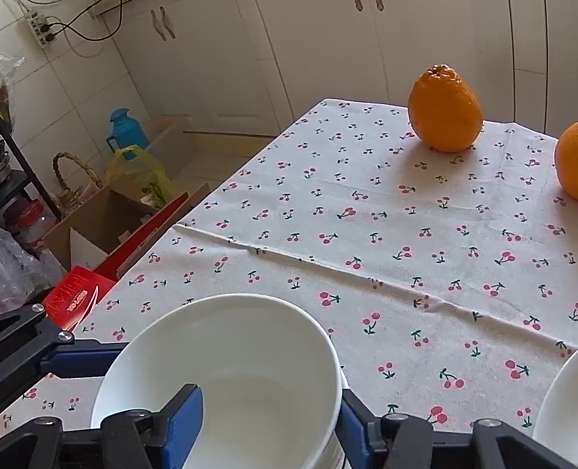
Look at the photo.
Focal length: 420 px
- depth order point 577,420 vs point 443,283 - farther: Point 443,283.
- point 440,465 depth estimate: 8.1 cm.
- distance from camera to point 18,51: 134.2 cm.
